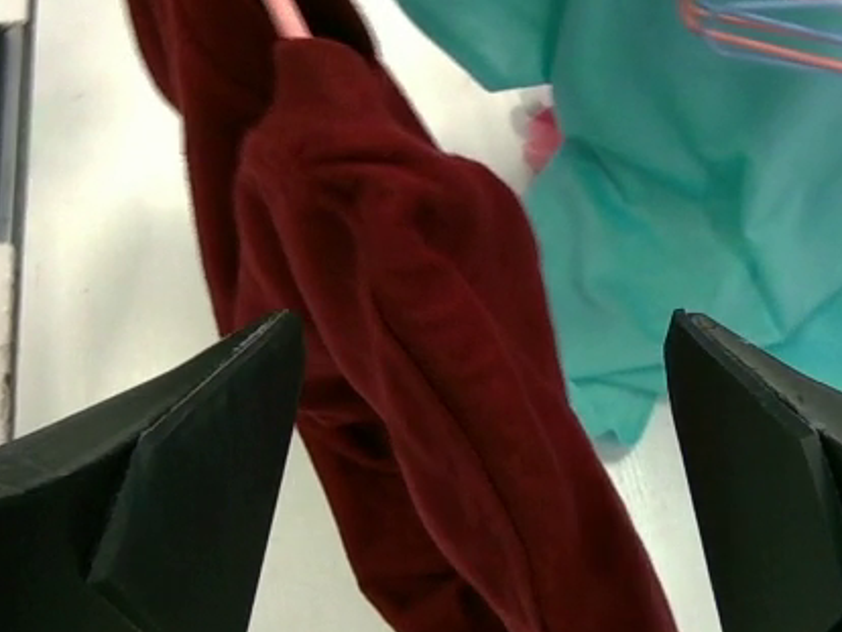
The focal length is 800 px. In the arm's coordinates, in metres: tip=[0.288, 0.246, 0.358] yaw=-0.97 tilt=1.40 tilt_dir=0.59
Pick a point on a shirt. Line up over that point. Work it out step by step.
Shirt: at (409, 344)
Going straight down, the gripper lands at: (478, 343)
Offset right in the picture ≈ -0.013 m
Offset up in the picture ≈ -0.001 m
Picture right, in the arm's axes = (cos(yaw), sin(yaw)) = (cos(-0.97), sin(-0.97)) = (0.565, -0.825)
Picture up, in the arm's axes = (-sin(yaw), cos(yaw)) = (0.825, 0.565)
Move = offset right × picture right + offset up × picture up = -0.013 × (0.565, -0.825) + (-0.001) × (0.825, 0.565) = (-0.008, 0.010) m
New position = tip + move = (0.288, 0.246) + (-0.008, 0.010) = (0.280, 0.256) m
Length of the move = √((-0.008)² + 0.010²) = 0.013 m
Lined up to begin with (within 0.02 m)? 0.013 < 0.02, so yes
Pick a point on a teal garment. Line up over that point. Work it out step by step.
Teal garment: at (751, 177)
Going straight down, the gripper lands at: (478, 343)
Offset right in the picture ≈ 0.173 m
Offset up in the picture ≈ 0.200 m
Picture right, in the arm's axes = (cos(yaw), sin(yaw)) = (cos(-0.97), sin(-0.97)) = (0.565, -0.825)
Picture up, in the arm's axes = (-sin(yaw), cos(yaw)) = (0.825, 0.565)
Move = offset right × picture right + offset up × picture up = 0.173 × (0.565, -0.825) + 0.200 × (0.825, 0.565) = (0.263, -0.030) m
New position = tip + move = (0.288, 0.246) + (0.263, -0.030) = (0.551, 0.216) m
Length of the move = √(0.263² + (-0.030)²) = 0.265 m
Lined up to begin with (within 0.02 m)? 0.265 ≥ 0.02, so no
